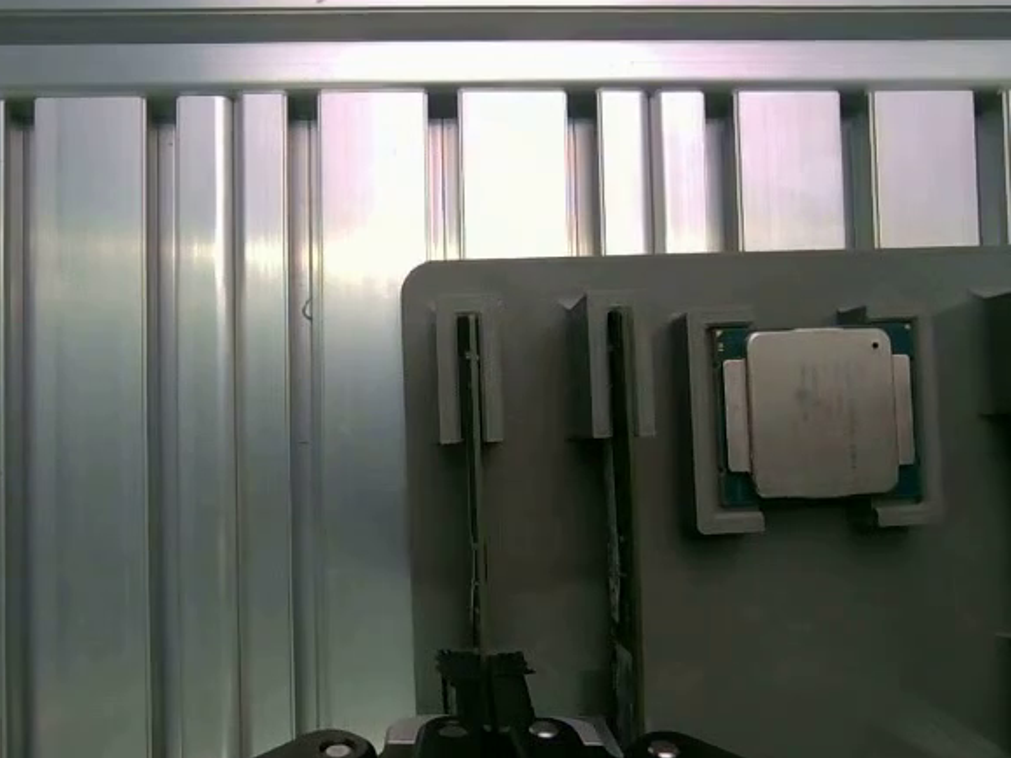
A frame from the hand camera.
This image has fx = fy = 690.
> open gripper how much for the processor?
About 5.0 cm.
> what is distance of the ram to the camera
About 16.7 cm.
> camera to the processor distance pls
About 17.0 cm.
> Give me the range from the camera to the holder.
Depth: 16.5 cm.
